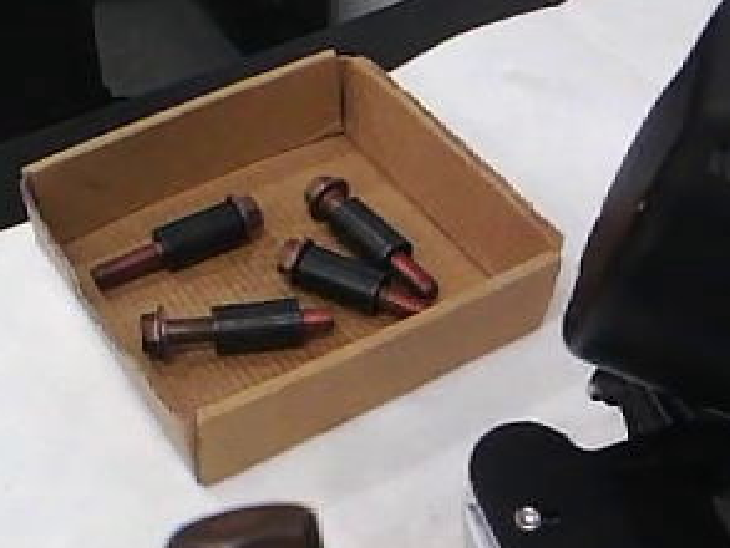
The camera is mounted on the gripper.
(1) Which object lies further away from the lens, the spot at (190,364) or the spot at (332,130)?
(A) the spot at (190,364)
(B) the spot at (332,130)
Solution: B
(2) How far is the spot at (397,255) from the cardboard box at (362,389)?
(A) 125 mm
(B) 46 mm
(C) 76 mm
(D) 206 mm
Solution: C
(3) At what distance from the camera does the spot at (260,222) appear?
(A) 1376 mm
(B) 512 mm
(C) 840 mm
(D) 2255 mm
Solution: B
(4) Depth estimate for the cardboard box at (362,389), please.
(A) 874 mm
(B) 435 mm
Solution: B
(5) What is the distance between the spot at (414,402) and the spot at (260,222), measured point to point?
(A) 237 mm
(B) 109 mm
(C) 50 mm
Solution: B
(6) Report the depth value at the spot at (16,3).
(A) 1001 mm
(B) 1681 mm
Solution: A
